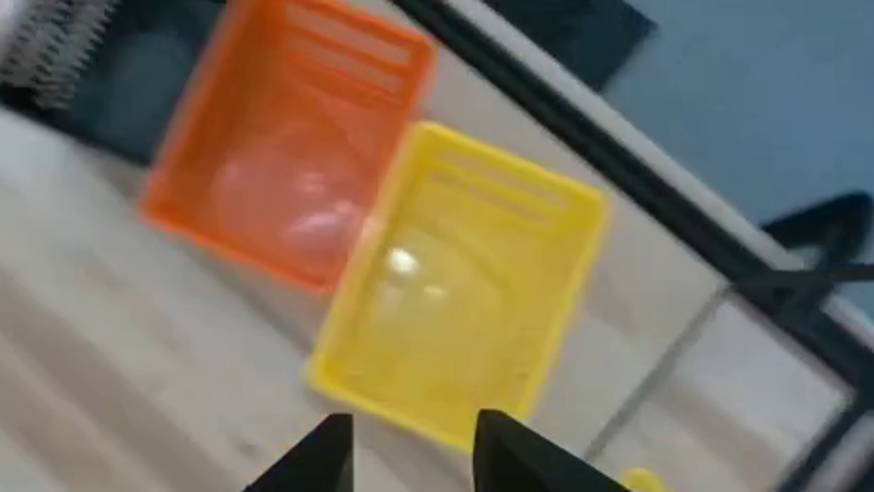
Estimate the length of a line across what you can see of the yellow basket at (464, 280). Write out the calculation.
Physical size ≈ 12.7 cm
Edges: (355, 249), (563, 334)
Apparent size = √((563 − 355)² + (334 − 249)²) = 225 px
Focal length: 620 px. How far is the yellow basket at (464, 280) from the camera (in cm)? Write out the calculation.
Distance from the camera = focal length × physical size / apparent size = 620 × 12.7 / 225 = 35.0 cm
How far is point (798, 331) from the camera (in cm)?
40.4
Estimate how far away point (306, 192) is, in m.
0.39
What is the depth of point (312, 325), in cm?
41.8
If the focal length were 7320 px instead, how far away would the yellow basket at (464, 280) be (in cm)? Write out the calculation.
Distance from the camera = focal length × physical size / apparent size = 7320 × 12.7 / 225 = 413.2 cm
